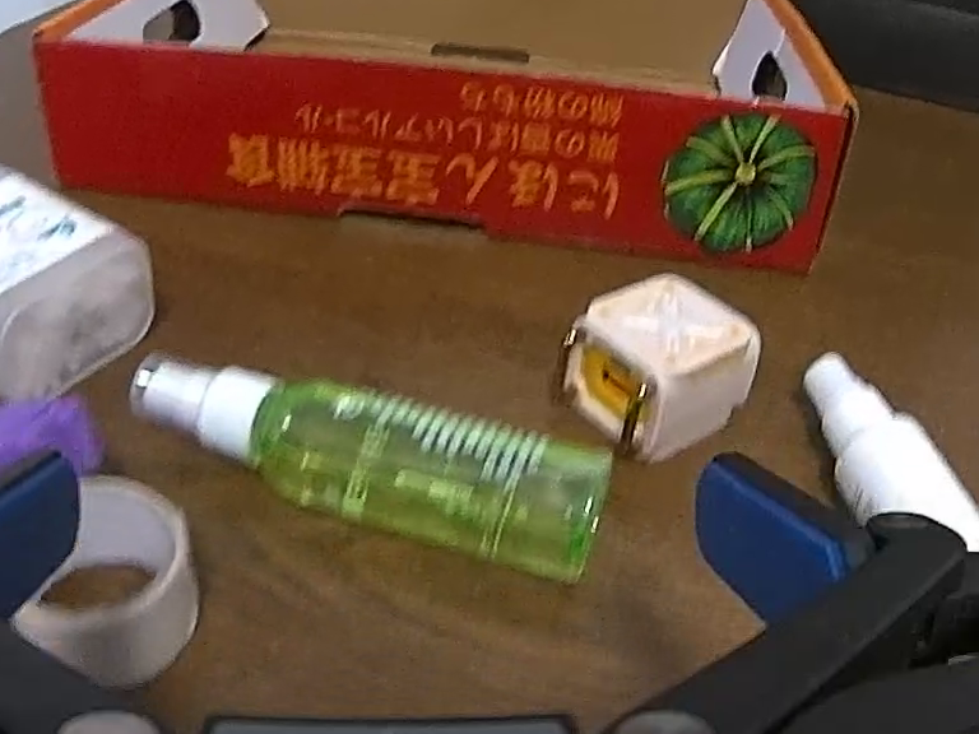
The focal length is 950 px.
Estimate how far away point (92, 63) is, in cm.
36.9
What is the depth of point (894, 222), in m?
0.398
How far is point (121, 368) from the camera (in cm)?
29.5
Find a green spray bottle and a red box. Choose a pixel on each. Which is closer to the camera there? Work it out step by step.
Green spray bottle: at (414, 464), depth ≈ 22.2 cm
Red box: at (453, 145), depth ≈ 35.7 cm
Compare the depths: 22.2 < 35.7
Closer to the camera: green spray bottle
